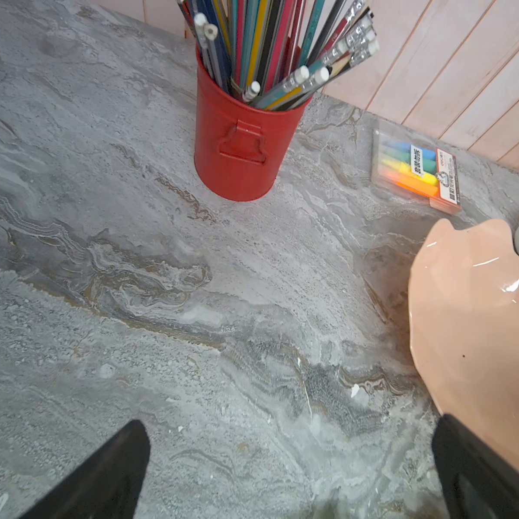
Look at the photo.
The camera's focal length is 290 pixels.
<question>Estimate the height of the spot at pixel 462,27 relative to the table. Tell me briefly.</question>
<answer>It's 4.6 inches up.</answer>
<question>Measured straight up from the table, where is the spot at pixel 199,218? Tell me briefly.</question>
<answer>Its height is 0.0 inches.</answer>
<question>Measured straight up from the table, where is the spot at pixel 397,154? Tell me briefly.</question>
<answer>Its height is 0.7 inches.</answer>
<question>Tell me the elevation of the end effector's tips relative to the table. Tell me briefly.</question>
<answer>The tips are 6.7 inches up.</answer>
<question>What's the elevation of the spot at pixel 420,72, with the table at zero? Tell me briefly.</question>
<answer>Its height is 2.2 inches.</answer>
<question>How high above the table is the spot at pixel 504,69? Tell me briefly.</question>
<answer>It's 3.9 inches up.</answer>
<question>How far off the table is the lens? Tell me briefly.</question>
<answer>It's 10.6 inches up.</answer>
